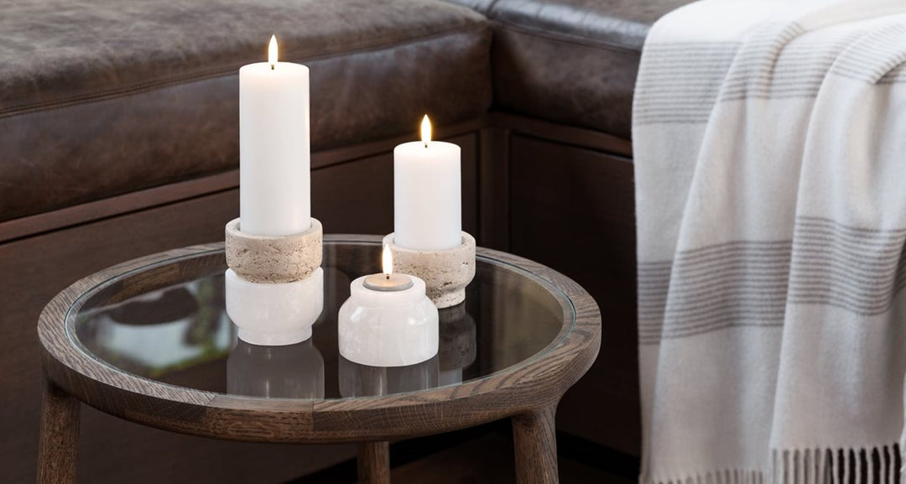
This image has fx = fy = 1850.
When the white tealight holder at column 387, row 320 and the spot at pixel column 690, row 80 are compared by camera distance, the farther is the spot at pixel column 690, row 80.
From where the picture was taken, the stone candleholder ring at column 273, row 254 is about 159 centimeters away.
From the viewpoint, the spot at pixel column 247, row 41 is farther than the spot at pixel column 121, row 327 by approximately 52 centimeters.
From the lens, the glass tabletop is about 154 centimeters away.
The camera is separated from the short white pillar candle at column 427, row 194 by 165 centimeters.
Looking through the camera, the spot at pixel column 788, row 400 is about 200 centimeters away.
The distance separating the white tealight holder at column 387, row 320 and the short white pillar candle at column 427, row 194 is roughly 16 centimeters.
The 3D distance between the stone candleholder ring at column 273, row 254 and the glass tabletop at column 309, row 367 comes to 11 centimeters.
